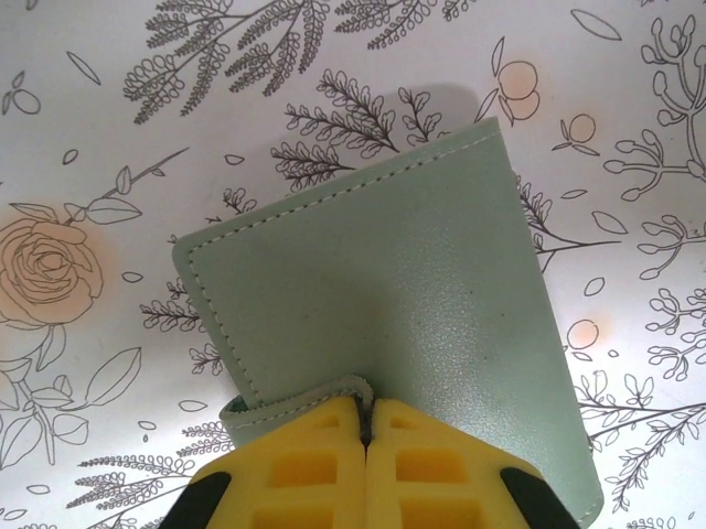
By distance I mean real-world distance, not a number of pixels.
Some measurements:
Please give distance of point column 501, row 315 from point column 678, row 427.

80 mm

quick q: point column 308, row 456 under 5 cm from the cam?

No

